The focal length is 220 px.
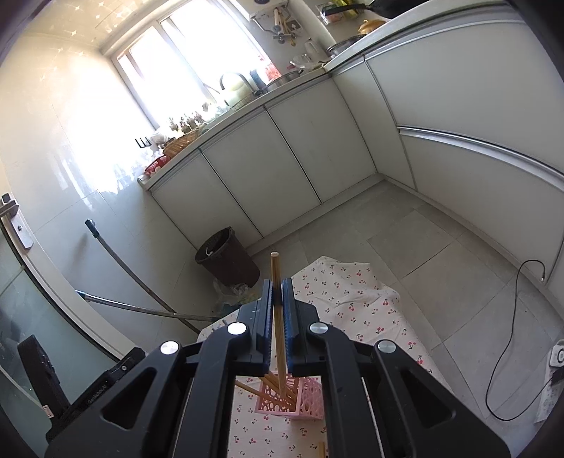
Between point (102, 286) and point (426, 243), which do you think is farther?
point (426, 243)

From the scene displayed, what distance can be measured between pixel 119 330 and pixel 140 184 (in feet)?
2.74

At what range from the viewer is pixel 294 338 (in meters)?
0.08

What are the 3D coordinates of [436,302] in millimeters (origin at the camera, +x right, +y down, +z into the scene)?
(503, 220, 532)

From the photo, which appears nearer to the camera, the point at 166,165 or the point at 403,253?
the point at 403,253

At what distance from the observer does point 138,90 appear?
130.9 cm

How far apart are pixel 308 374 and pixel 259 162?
112.6 centimetres

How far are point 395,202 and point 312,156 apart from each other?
51.0 centimetres

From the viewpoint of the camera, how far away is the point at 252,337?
0.08 meters

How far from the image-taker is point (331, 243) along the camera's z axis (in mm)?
1084

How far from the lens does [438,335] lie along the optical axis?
17.66 inches

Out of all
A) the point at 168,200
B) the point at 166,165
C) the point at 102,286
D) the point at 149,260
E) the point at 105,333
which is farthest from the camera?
the point at 168,200

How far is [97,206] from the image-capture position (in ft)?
2.25

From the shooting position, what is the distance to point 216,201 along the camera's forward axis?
3.862ft

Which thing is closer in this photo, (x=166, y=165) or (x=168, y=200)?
(x=166, y=165)

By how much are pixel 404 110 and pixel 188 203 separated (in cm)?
115.2

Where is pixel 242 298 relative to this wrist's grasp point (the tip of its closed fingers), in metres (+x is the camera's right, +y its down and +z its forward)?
(-0.178, 0.290, 0.903)

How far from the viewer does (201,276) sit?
118.7cm

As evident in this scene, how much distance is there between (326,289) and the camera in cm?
51.0

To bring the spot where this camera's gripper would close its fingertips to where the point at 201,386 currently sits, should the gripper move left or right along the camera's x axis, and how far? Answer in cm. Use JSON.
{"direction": "left", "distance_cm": 2.4}

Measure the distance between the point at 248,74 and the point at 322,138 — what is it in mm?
774

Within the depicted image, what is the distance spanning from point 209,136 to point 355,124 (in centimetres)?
79.1

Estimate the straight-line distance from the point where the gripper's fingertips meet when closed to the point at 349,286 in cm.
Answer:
39.2

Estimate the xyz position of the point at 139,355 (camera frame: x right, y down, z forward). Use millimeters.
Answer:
(-155, 138, 178)

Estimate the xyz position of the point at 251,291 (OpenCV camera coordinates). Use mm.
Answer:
(-136, 297, 1064)

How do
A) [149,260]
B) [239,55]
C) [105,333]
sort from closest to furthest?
[105,333], [149,260], [239,55]

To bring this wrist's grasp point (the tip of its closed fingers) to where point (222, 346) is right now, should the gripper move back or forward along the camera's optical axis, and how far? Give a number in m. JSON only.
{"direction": "back", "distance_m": 0.059}
